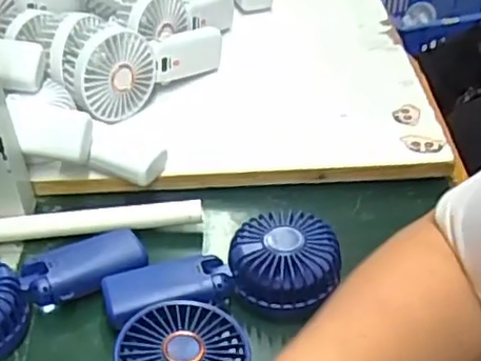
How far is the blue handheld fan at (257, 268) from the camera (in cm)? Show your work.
Opposite edges: (102, 280), (341, 267)
Physical size ≈ 18.8 cm
Size in the image = √((341 - 102)² + (280 - 267)²) = 239 px
Focal length ≈ 660 px
Distance from the camera = focal length × physical size / size in the image = 660 × 18.8 / 239 = 51.9 cm
